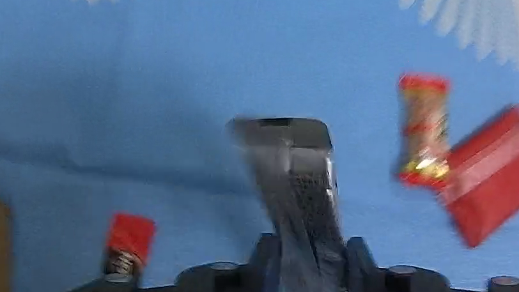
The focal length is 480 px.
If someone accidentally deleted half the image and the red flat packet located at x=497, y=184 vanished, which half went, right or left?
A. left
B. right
B
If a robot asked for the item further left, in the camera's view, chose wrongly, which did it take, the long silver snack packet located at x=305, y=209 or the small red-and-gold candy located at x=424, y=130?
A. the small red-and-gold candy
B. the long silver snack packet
A
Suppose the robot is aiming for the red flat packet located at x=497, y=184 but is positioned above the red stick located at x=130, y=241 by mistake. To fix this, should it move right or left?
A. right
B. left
A
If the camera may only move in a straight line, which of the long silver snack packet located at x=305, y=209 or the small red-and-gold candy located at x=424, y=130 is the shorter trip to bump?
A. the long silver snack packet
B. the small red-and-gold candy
A
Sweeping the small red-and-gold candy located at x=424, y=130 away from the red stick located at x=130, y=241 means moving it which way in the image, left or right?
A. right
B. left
A
